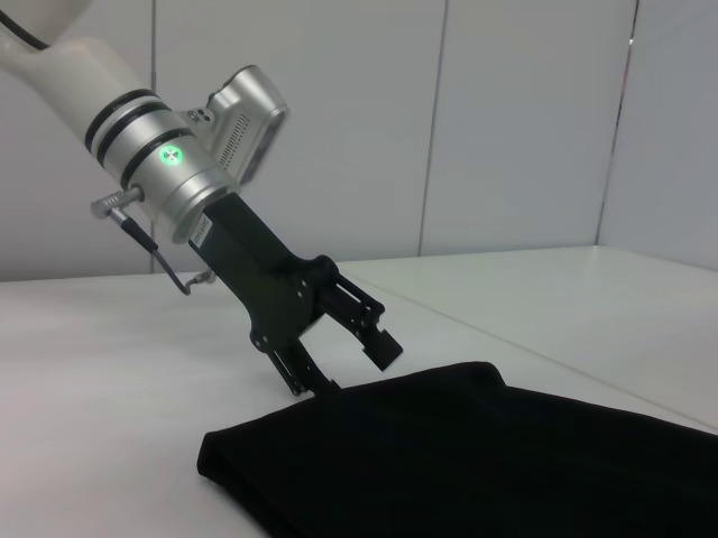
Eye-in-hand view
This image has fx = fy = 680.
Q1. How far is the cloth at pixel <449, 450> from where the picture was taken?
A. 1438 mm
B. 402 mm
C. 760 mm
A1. B

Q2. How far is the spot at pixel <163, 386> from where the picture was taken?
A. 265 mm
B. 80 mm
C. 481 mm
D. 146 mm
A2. C

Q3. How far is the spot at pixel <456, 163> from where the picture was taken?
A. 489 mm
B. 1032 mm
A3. B

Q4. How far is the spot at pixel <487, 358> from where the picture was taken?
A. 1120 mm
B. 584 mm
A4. B

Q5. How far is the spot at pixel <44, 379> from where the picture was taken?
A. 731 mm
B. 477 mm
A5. B

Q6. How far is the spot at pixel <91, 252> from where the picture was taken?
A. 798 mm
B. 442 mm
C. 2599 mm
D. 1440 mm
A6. A

